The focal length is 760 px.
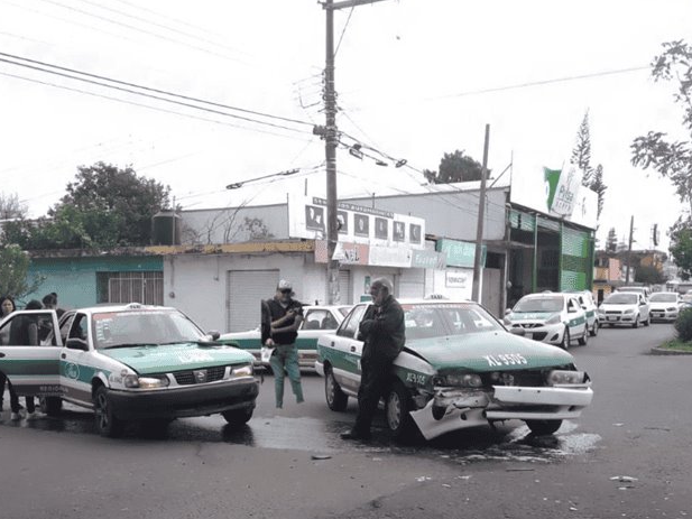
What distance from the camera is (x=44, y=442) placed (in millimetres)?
8572

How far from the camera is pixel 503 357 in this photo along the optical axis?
311 inches

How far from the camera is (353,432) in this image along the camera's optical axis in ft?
27.1

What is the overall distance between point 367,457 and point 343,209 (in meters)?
18.6

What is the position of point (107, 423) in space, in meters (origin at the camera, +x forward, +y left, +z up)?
(8.62, 2.68, -1.84)

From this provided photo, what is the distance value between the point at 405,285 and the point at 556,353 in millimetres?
20347

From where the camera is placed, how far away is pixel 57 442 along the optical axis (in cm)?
855

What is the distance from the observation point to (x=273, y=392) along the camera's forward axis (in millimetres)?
12703

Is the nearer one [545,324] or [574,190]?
[545,324]

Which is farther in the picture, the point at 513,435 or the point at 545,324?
the point at 545,324

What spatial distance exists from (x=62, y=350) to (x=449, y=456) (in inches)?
206

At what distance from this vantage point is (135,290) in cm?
2643

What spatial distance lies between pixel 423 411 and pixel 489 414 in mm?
661

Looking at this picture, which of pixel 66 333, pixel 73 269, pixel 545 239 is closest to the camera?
pixel 66 333

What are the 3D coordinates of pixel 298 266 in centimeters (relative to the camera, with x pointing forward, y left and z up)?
(2299, 142, -20)

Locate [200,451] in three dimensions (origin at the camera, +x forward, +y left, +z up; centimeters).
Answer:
(780, 148, -195)

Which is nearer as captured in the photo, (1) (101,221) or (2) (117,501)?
(2) (117,501)

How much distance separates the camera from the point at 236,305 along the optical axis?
79.5 ft

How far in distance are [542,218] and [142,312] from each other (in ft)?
114

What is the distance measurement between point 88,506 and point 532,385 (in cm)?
448

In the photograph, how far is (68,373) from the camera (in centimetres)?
955

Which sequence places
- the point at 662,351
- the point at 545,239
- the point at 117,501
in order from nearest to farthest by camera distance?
the point at 117,501 < the point at 662,351 < the point at 545,239

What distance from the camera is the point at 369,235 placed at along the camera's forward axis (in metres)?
27.0
